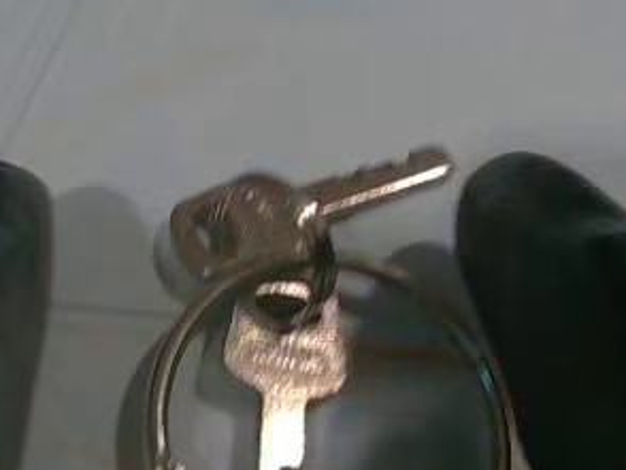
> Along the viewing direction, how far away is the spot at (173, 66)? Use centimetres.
roughly 13.0 cm
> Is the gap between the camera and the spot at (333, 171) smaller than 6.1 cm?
no
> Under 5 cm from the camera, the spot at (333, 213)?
no
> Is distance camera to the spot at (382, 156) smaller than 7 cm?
no
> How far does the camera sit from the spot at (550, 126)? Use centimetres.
roughly 13.2 cm
